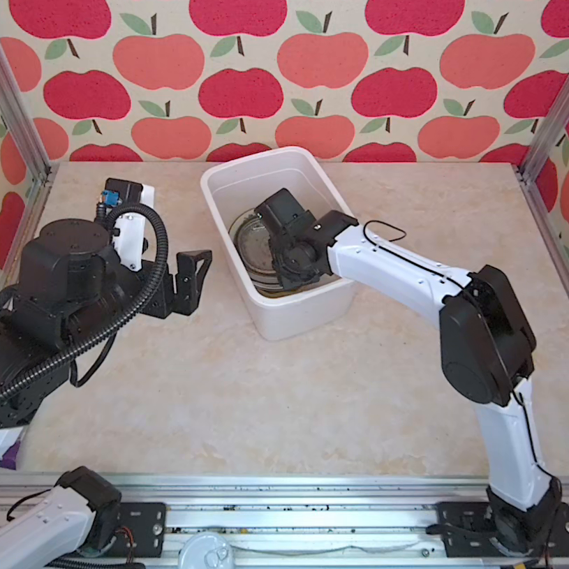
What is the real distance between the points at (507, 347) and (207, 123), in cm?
81.5
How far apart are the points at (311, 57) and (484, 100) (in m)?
0.409
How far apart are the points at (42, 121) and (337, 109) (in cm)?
67.3
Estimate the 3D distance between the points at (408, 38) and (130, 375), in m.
0.844
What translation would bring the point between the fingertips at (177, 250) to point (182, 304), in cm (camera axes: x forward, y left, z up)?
-8.2, -1.8, -5.3
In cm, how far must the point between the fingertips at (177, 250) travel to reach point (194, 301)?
10.3
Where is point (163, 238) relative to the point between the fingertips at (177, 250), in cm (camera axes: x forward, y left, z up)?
-19.4, -1.9, 2.4
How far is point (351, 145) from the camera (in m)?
1.240
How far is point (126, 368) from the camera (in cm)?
92.0
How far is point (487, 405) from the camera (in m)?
0.550
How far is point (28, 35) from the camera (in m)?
1.006
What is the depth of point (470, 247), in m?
1.099
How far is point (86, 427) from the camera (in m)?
0.857
